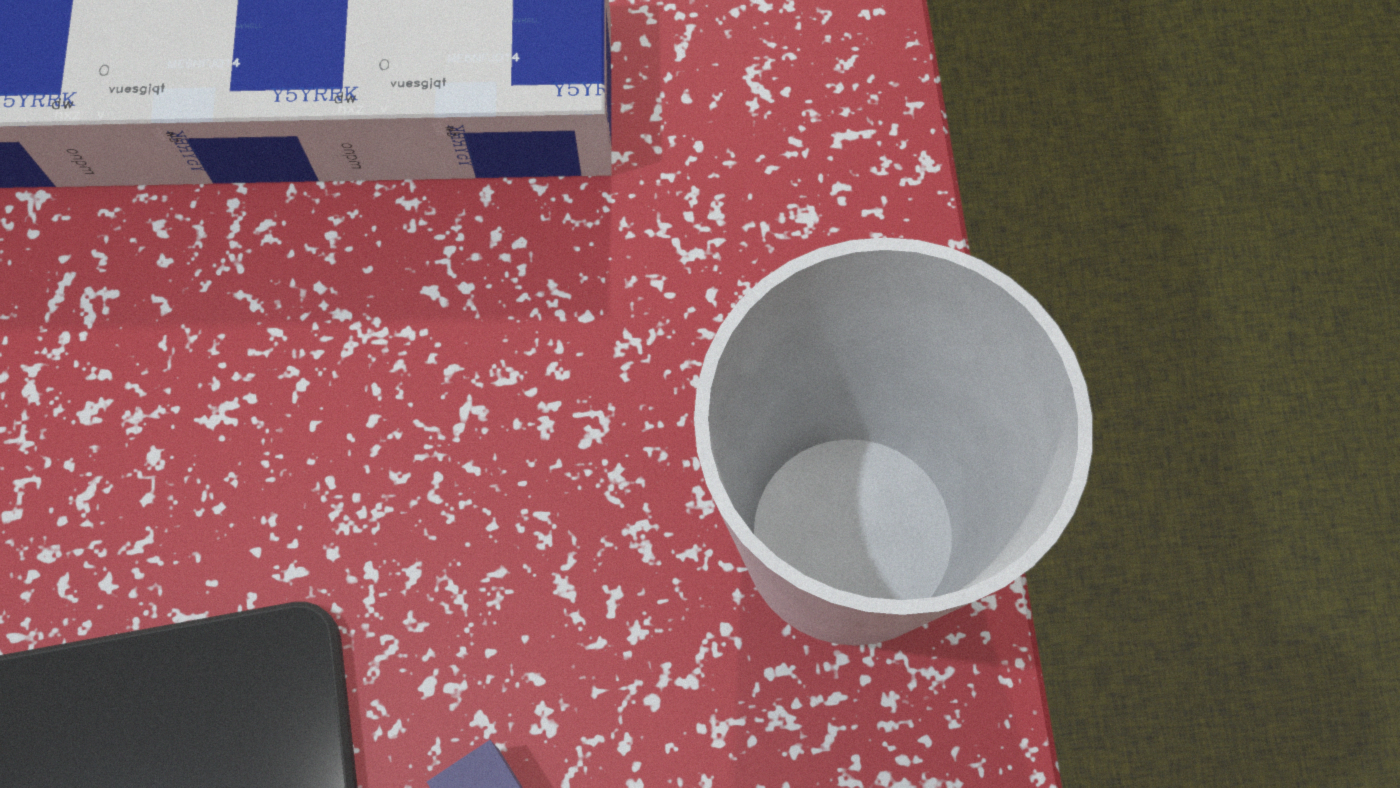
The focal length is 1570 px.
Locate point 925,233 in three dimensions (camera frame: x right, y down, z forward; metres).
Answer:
(0.067, -0.047, 0.465)

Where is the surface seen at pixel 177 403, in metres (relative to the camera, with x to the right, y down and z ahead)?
(-0.148, 0.003, 0.447)

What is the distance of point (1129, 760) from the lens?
1.321 meters

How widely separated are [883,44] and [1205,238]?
3.559 ft

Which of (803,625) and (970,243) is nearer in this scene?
(803,625)

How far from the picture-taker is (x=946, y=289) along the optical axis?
361 millimetres

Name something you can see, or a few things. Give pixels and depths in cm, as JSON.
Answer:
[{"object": "cup", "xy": [890, 435], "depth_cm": 43.2}]

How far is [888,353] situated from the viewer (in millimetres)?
394

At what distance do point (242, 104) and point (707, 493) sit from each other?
0.168 meters

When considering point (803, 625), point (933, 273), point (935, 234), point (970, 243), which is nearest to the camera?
point (933, 273)

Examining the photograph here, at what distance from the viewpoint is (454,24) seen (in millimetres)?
445

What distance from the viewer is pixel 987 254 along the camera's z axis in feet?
4.857

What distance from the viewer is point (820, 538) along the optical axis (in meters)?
0.429

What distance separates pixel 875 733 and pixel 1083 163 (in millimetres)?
1186

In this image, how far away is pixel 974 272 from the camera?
351 millimetres

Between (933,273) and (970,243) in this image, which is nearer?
(933,273)

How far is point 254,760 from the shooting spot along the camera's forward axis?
1.328 ft

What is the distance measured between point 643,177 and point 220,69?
124 millimetres
